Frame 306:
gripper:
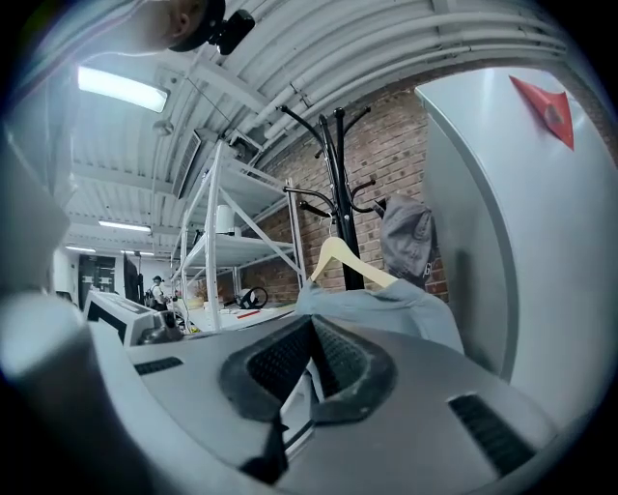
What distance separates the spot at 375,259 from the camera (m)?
In camera coordinates, the spot at 375,259 has a depth of 0.80 meters.

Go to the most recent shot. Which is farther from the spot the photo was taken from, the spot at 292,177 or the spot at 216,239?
From the camera's viewpoint, the farther of the spot at 292,177 and the spot at 216,239 is the spot at 292,177.

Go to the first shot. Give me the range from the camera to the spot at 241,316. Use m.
The spot at 241,316 appears at a camera distance of 0.71 meters.

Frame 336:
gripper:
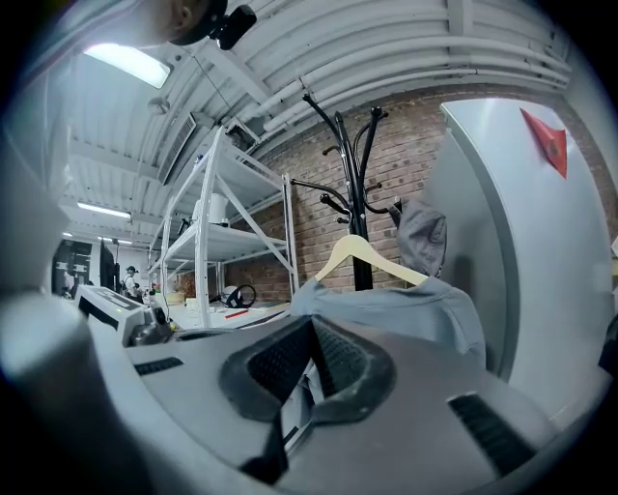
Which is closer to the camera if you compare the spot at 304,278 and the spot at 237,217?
Weighing the spot at 304,278 against the spot at 237,217 for camera distance, the nearer is the spot at 304,278.

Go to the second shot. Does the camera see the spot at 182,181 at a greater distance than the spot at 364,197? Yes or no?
yes

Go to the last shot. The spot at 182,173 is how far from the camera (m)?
The scene depth at the spot at 182,173 is 1.43 meters.

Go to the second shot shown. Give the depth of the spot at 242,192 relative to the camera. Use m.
The camera is separated from the spot at 242,192 by 1.06 meters.

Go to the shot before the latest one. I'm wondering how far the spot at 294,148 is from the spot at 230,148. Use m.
A straight line from the spot at 230,148 to the spot at 294,148 would be 0.67 meters long.

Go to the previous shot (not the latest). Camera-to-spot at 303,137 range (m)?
Judging by eye, the spot at 303,137 is 1.24 meters from the camera.

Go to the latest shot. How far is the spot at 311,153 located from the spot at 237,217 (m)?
The spot at 311,153 and the spot at 237,217 are 0.96 meters apart.

